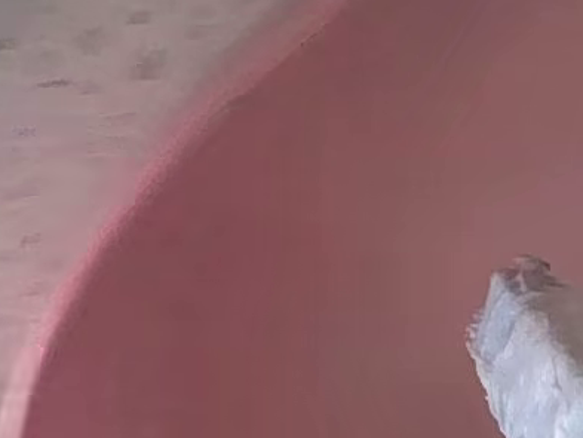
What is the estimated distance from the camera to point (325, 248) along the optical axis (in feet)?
0.609

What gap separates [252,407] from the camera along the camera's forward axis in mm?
205

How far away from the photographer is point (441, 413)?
0.757 ft

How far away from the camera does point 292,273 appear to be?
0.613 feet

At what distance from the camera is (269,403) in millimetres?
207

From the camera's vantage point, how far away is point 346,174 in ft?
0.577

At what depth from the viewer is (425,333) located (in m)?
0.212

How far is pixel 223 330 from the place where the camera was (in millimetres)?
187
